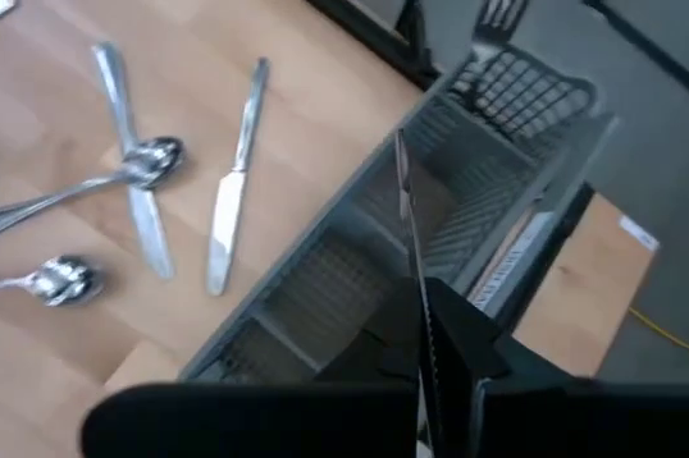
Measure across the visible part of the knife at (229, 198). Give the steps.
True span ≈ 20.9 cm
Edges: (212, 293), (254, 71)
Span in pixels = √((254 − 212)² + (293 − 71)²) = 226 px
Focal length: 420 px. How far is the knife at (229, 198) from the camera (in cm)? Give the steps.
Depth = focal length × true span / span in pixels = 420 × 20.9 / 226 = 38.8 cm
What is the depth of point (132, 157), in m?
0.341
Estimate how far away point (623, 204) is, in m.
1.479
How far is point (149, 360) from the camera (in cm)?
33.8
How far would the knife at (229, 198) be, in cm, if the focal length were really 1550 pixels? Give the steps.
Depth = focal length × true span / span in pixels = 1550 × 20.9 / 226 = 143.3 cm
